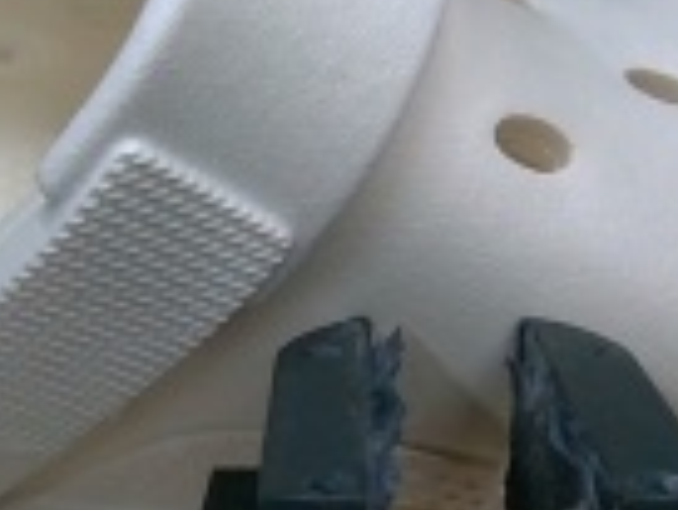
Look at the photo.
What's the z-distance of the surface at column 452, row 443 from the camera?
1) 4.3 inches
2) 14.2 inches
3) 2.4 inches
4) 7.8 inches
1
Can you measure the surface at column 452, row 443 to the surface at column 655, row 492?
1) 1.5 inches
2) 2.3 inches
1
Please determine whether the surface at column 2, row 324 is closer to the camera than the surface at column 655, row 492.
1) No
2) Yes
1
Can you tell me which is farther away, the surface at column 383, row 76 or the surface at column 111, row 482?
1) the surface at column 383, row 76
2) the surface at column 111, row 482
2
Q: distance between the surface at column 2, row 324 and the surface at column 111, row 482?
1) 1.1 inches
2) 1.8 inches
1
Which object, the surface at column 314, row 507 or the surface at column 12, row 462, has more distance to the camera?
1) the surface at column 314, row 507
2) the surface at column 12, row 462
2
